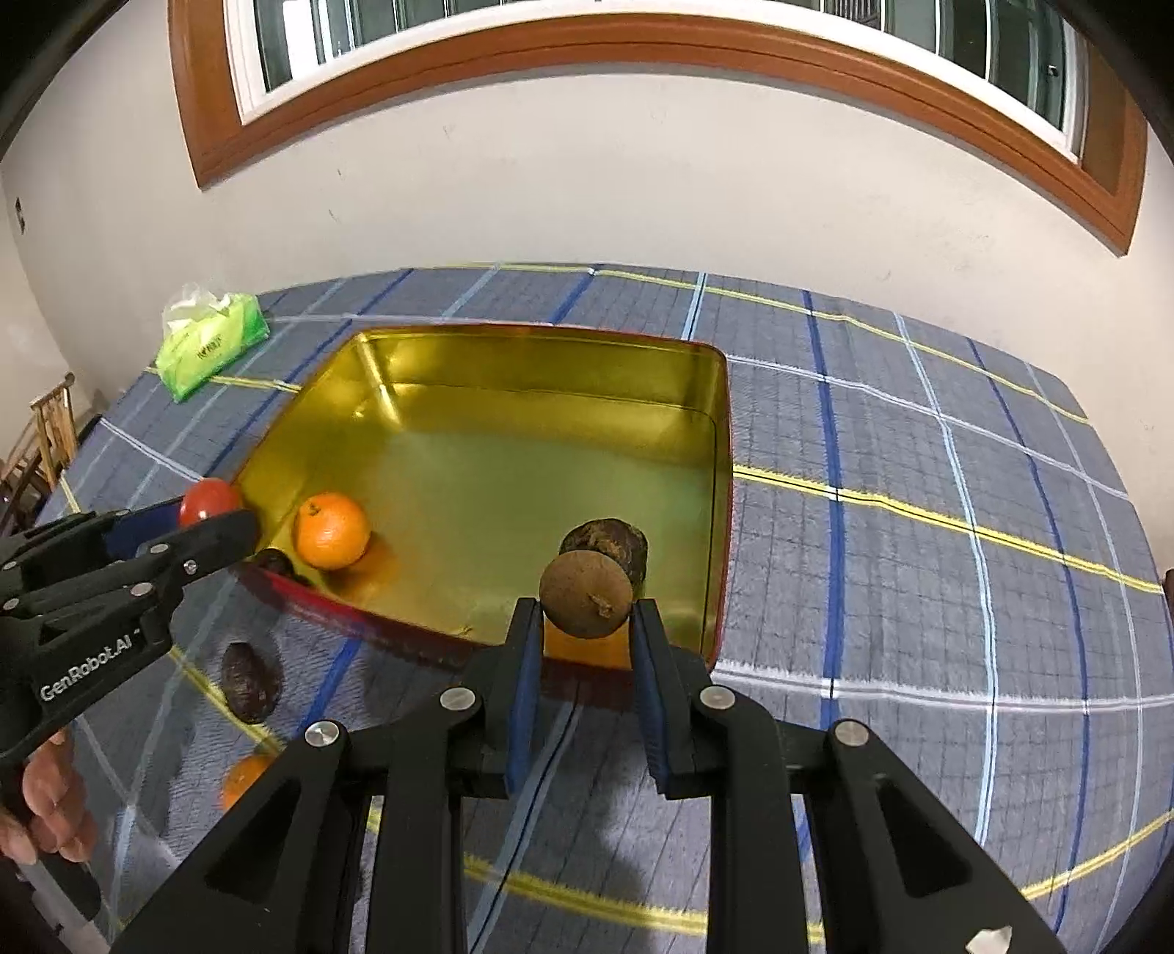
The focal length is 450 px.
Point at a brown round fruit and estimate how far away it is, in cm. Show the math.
Location: (585, 591)
Edge pixels: (539, 594), (632, 594)
Size in pixels = 632 - 539 = 93 px
True size: about 2.4 cm
Distance = focal length * true size / size in pixels = 450 * 2.4 / 93 = 11.6 cm
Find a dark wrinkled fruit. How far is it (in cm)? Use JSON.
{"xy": [250, 684], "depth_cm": 14.5}
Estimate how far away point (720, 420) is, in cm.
21.8
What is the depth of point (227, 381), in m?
0.347
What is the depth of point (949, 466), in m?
0.234
